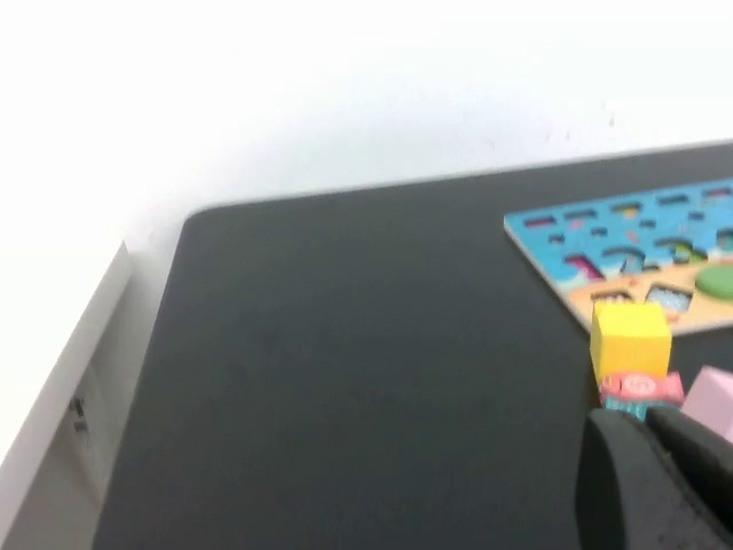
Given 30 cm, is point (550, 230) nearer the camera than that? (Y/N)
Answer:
N
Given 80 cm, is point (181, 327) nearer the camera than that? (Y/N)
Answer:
Y
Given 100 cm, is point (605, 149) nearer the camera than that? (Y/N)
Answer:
Y
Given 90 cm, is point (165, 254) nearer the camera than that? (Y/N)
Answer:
Y
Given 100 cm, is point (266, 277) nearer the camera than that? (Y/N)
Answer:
Y
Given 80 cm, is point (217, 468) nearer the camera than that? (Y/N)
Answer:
Y
